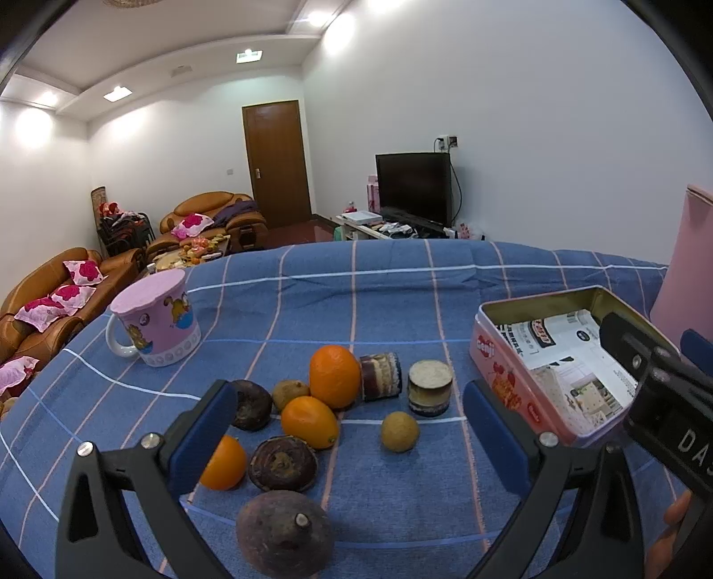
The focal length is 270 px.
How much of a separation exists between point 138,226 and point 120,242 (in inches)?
13.41

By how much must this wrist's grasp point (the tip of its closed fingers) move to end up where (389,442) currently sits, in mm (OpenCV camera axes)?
(26, 51, 23)

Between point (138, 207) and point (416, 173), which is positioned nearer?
point (416, 173)

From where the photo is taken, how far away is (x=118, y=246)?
105.26 inches

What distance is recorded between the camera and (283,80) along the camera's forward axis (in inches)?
124.49

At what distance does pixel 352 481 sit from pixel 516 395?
12.3cm

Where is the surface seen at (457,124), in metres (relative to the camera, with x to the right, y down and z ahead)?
(0.643, -1.063, 1.263)

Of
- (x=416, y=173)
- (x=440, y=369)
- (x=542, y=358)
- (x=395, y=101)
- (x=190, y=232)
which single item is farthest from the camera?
(x=190, y=232)

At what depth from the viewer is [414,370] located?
0.189 meters

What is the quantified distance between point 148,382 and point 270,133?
4401 millimetres

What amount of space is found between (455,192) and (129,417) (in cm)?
174.8

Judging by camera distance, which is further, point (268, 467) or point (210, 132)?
point (210, 132)

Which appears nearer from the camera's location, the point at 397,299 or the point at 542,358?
the point at 542,358

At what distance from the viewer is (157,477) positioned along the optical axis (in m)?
0.045

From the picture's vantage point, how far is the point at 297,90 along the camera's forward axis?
131.18 inches

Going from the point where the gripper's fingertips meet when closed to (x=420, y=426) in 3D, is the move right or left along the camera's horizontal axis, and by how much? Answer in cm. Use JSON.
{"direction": "right", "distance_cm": 5.1}

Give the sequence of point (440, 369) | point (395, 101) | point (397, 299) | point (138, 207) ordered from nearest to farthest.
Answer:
point (440, 369), point (397, 299), point (395, 101), point (138, 207)

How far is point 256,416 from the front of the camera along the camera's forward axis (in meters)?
0.176

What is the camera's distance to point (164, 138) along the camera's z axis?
2.788 m

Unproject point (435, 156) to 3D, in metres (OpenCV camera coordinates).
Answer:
(0.500, -0.851, 1.346)

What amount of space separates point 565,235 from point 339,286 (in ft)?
3.853

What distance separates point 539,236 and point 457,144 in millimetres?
742

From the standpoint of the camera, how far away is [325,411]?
0.165m

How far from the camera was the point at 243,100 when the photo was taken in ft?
10.101

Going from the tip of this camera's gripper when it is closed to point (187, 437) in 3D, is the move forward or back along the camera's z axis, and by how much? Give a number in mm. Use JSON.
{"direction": "back", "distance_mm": 66}

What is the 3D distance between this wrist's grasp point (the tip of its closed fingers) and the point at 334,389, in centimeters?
5.5

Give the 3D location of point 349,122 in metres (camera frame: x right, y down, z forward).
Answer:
(0.010, -1.938, 2.432)
